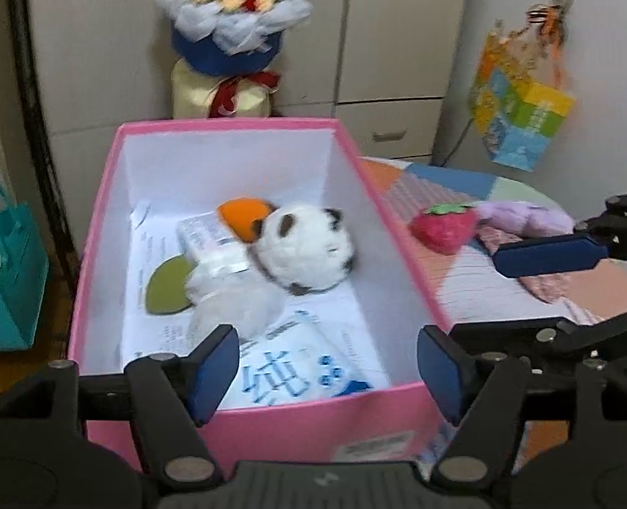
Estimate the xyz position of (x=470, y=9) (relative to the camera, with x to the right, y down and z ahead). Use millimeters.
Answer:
(418, -647, 1064)

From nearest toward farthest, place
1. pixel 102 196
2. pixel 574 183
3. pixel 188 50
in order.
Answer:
1. pixel 102 196
2. pixel 188 50
3. pixel 574 183

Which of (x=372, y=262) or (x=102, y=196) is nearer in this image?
(x=102, y=196)

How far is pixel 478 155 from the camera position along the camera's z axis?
117.7 cm

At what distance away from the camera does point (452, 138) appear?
1.267m

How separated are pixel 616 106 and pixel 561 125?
15.5 centimetres

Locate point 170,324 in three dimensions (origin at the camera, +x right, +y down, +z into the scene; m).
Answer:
(-0.113, 0.056, 0.354)

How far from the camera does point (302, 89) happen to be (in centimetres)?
105.9

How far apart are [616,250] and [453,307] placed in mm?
230

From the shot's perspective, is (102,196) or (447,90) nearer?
(102,196)

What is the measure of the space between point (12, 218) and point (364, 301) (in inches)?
34.38

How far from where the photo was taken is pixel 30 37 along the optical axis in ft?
2.453

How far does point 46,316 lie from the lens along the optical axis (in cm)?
106.1

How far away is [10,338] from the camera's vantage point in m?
0.794

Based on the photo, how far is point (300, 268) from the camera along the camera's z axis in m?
0.367

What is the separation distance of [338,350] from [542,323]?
209mm

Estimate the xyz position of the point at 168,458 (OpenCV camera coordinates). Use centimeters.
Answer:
(-2.2, 3.2, 6.5)

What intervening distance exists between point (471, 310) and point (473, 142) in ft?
2.988

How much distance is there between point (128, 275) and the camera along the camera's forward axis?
386 mm

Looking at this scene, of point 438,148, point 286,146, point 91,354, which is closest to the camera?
point 91,354

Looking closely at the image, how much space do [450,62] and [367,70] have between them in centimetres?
25.5

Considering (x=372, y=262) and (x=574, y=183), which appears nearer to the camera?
(x=372, y=262)

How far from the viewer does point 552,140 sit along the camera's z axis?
2.869 feet
